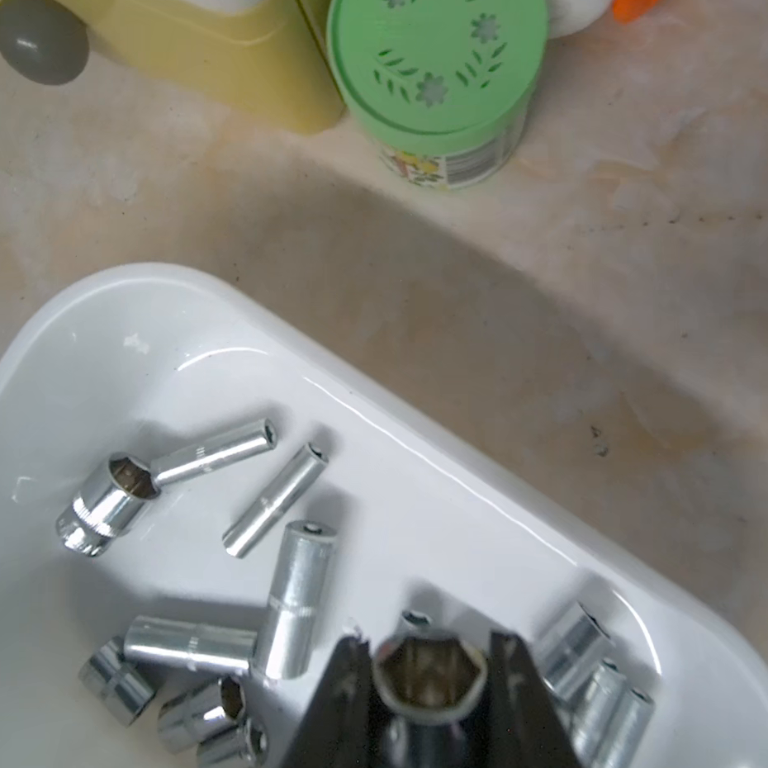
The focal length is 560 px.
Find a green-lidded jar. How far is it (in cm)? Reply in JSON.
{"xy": [441, 30], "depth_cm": 16.3}
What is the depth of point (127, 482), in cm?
20.0
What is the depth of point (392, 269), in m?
0.21
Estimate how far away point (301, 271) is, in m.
0.22
